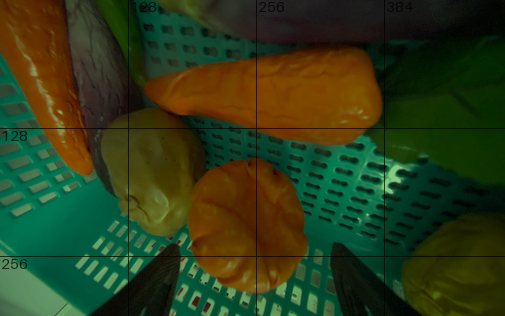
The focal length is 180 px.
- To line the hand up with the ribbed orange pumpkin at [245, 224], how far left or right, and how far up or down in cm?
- Jog 0.3 centimeters to the left and 1.7 centimeters up.
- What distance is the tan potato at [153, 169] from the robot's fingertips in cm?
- About 7.2 centimeters.
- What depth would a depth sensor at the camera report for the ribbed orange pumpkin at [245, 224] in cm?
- The depth is 9.0 centimeters.
